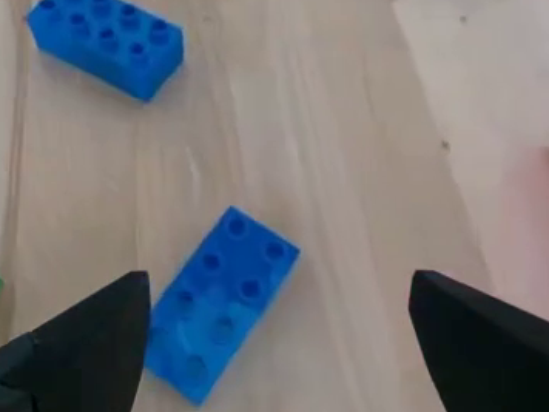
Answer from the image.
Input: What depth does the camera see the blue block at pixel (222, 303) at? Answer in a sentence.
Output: From the viewpoint of this photo, the blue block at pixel (222, 303) is 16.2 cm away.
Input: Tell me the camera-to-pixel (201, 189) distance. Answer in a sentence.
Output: Seen from the camera, pixel (201, 189) lies at a depth of 20.1 cm.
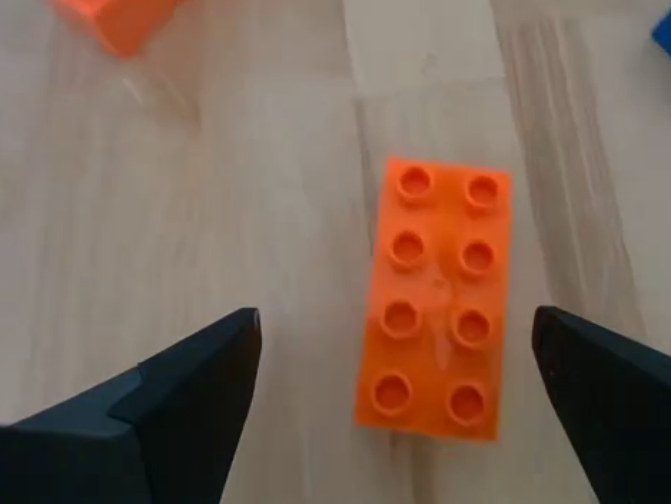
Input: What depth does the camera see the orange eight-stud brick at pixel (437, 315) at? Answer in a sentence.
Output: From the viewpoint of this photo, the orange eight-stud brick at pixel (437, 315) is 10.3 cm away.
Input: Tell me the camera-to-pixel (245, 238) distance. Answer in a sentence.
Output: Seen from the camera, pixel (245, 238) lies at a depth of 13.2 cm.
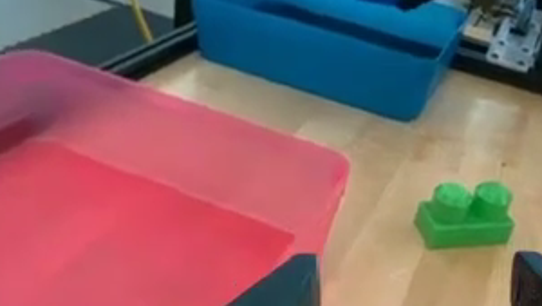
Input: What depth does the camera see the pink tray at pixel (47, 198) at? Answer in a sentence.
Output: From the viewpoint of this photo, the pink tray at pixel (47, 198) is 41.0 cm away.
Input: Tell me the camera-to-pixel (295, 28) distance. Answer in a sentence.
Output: Seen from the camera, pixel (295, 28) lies at a depth of 55.1 cm.
